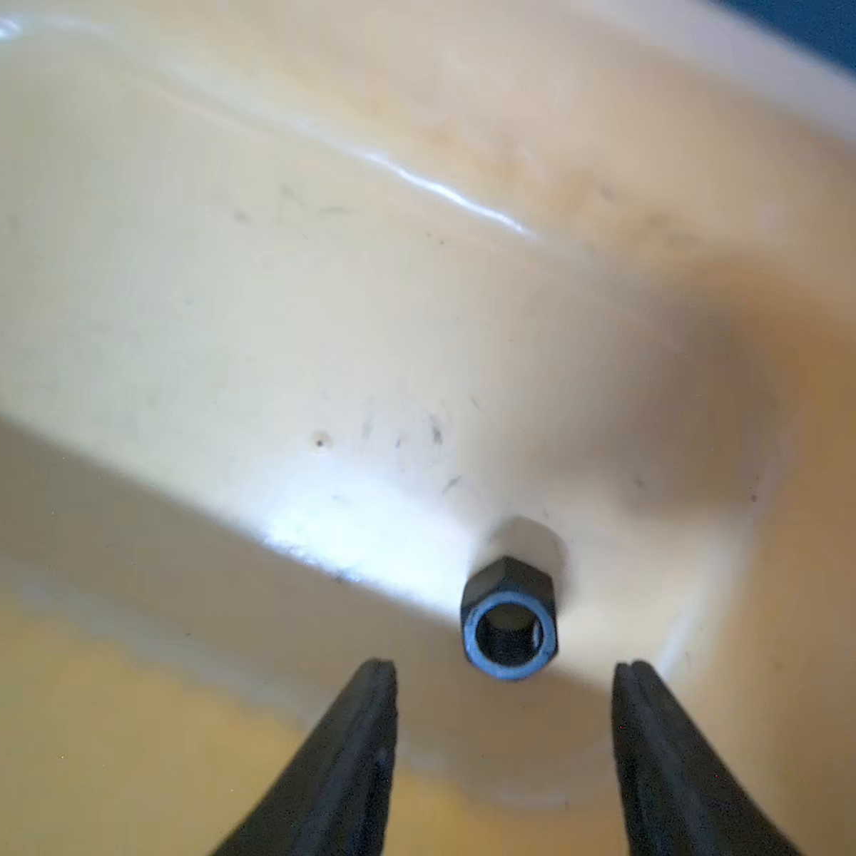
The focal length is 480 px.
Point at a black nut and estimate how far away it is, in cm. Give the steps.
Pixel: (511, 622)
Edge pixels: (460, 619), (557, 616)
Size in the image = √((557 − 460)² + (619 − 616)²) = 97 px
Physical size ≈ 2.4 cm
Distance = focal length × physical size / size in the image = 480 × 2.4 / 97 = 11.9 cm
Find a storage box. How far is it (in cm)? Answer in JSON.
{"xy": [240, 297], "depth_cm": 12.2}
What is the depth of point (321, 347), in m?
0.123
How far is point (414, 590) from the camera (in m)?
0.132
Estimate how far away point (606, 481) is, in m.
0.127
